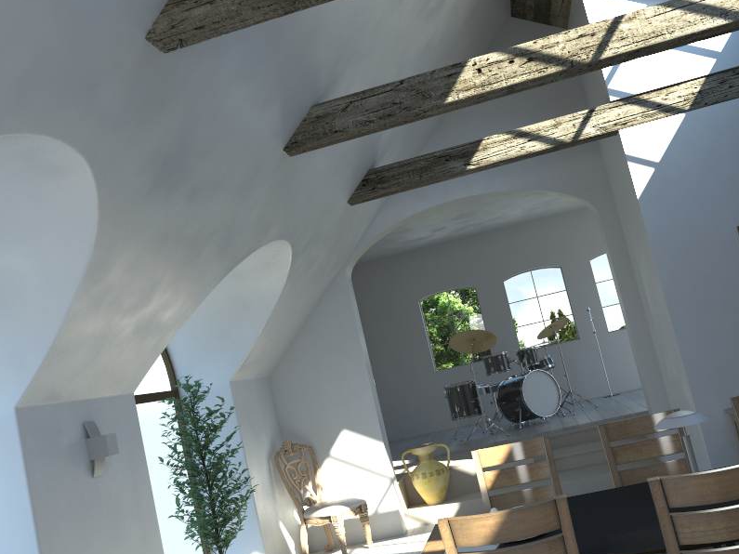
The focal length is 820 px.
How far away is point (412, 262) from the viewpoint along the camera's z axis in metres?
13.6

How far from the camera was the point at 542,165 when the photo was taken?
8182mm

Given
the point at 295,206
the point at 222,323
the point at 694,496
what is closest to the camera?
the point at 694,496

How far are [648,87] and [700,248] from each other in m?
1.38

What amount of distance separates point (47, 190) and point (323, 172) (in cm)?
283

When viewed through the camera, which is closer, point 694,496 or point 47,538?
point 694,496

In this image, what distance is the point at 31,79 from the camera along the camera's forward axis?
9.55 feet

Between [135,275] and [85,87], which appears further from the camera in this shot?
[135,275]

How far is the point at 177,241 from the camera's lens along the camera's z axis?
4723mm

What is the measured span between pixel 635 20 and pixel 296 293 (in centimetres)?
383

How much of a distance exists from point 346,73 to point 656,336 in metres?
3.95

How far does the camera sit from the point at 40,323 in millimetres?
4155

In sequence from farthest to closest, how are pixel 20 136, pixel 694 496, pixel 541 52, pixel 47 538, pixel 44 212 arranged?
pixel 541 52
pixel 47 538
pixel 44 212
pixel 20 136
pixel 694 496

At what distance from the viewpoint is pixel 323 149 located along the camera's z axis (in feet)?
19.4

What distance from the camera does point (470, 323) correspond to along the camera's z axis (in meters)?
13.4

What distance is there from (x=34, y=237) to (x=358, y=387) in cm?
486

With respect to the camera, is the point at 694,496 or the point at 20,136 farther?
the point at 20,136

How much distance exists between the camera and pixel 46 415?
14.7 feet

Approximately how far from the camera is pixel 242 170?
16.2 feet

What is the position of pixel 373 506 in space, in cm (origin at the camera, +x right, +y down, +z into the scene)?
(4, 228, 821)

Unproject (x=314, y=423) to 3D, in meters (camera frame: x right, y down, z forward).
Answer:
(-0.56, 1.49, 8.39)

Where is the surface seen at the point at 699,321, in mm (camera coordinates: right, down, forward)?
(2619, 351, 6595)

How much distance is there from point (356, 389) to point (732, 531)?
5716 mm
